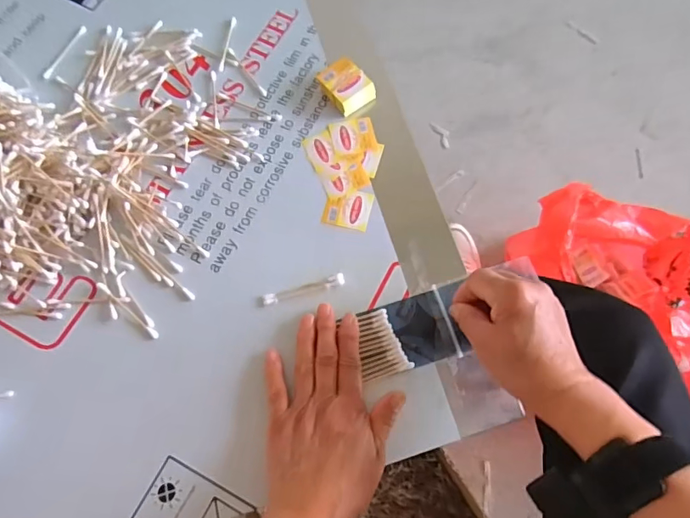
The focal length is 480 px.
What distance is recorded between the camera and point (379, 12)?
3.281 ft

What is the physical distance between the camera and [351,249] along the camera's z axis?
44.5cm

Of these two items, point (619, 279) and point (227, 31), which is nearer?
point (227, 31)

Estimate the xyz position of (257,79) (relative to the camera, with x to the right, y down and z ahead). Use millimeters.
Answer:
(-91, -189, 509)

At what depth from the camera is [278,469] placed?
358 mm

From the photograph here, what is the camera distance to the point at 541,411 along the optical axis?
0.31 metres

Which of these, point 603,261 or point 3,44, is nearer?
point 3,44

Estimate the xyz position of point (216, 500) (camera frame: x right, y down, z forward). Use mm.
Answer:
(-100, 190, 382)

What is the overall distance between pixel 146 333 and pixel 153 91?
254mm

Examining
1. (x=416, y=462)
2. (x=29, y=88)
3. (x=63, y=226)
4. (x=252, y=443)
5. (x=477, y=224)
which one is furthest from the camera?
(x=477, y=224)

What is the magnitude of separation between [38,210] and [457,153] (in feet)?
2.53

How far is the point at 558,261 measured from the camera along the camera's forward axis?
65.0 cm

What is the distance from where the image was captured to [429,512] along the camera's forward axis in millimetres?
739

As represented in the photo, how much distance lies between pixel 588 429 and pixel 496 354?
72 mm

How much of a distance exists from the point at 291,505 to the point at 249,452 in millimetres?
73

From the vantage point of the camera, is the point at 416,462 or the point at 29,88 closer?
the point at 29,88

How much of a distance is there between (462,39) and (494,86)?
128 millimetres

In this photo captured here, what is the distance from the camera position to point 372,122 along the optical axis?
0.49 meters

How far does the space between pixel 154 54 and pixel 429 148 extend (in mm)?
599

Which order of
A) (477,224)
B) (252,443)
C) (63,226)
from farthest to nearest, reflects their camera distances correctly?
(477,224) → (63,226) → (252,443)

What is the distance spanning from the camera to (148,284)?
441mm

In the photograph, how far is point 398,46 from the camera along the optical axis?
1009 mm

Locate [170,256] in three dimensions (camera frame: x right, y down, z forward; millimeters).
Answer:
(-160, -3, 449)
